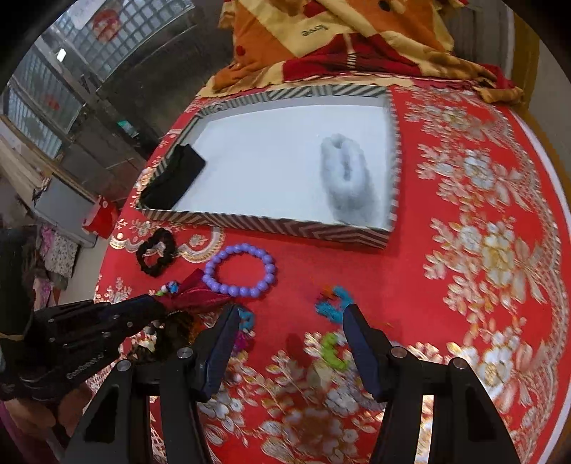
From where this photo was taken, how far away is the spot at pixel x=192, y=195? 27.7 cm.
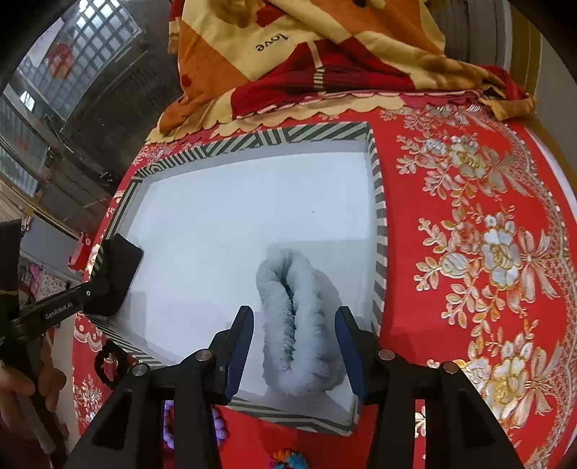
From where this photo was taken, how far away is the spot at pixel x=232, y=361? 7.9 cm.
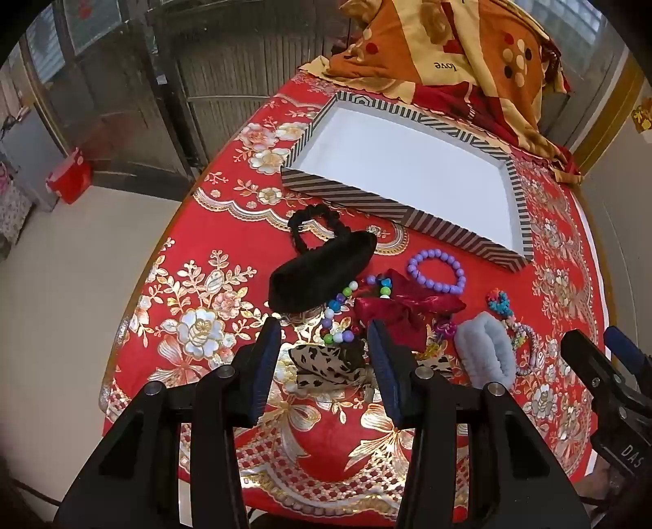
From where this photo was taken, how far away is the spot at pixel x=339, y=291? 23.1 cm.
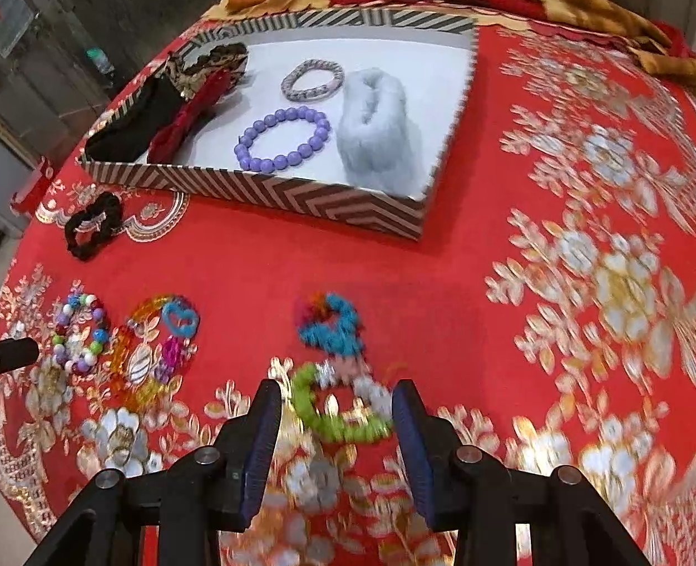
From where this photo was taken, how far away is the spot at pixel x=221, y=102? 27.4 cm.
